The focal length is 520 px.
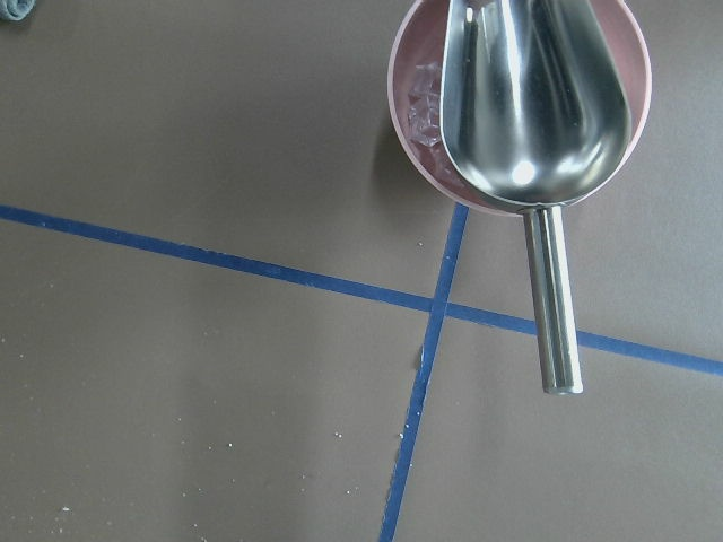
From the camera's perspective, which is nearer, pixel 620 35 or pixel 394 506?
pixel 620 35

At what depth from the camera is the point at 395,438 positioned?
0.37 meters

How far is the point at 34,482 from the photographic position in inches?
14.89

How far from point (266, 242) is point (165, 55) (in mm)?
149

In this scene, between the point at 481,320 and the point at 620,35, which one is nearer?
the point at 620,35

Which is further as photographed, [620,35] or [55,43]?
[55,43]

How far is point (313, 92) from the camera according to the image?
368 mm

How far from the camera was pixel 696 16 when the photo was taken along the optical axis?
0.36 m

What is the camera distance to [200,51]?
0.37 m

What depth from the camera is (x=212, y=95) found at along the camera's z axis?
369 millimetres

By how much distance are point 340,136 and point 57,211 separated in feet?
0.69

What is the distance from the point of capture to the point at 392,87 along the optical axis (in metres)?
0.29

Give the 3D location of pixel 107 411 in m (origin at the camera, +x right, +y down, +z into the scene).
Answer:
(-0.184, 0.103, 0.376)

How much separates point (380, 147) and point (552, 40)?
5.13 inches

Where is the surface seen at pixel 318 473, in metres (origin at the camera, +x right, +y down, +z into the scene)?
(-0.032, 0.147, 0.374)

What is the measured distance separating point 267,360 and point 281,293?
0.163 ft

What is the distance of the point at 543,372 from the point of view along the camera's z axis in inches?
10.24

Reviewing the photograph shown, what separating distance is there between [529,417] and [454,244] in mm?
134

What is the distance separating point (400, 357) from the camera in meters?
0.37

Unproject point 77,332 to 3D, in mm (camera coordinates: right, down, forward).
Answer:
(-205, 45, 375)

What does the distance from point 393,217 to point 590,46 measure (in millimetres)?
158
